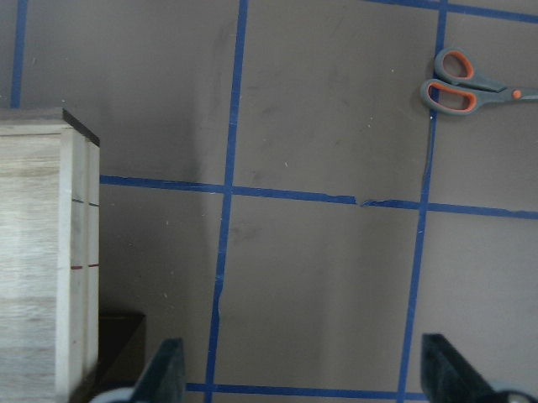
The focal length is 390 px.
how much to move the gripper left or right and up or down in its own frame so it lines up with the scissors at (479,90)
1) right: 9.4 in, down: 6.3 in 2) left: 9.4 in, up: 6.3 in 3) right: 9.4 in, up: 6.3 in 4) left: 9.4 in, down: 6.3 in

3) right: 9.4 in, up: 6.3 in

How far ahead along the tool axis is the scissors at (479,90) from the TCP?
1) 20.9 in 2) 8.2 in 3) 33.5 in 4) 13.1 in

4) 13.1 in

